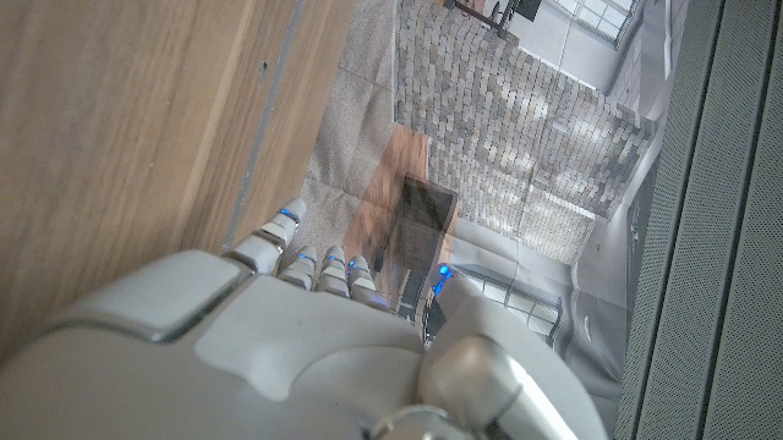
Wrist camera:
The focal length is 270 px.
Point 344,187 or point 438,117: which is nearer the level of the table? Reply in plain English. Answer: The one that's lower is point 344,187.
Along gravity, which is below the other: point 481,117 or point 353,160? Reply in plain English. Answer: The one that's lower is point 353,160.
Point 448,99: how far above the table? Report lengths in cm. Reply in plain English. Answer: Point 448,99 is 23.7 cm above the table.
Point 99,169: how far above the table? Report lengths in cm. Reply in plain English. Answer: Point 99,169 is 0.0 cm above the table.
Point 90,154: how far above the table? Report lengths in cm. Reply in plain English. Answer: Measured up from the table, point 90,154 is at 0.0 cm.
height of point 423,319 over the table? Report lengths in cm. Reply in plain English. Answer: Relative to the table, the height of point 423,319 is 30.7 cm.
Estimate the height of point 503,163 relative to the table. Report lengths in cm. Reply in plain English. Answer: Point 503,163 is 40.1 cm above the table.
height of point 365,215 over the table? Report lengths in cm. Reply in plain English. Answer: Point 365,215 is 13.0 cm above the table.
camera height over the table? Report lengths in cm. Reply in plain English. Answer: The lens's height over the table is 10.0 cm.
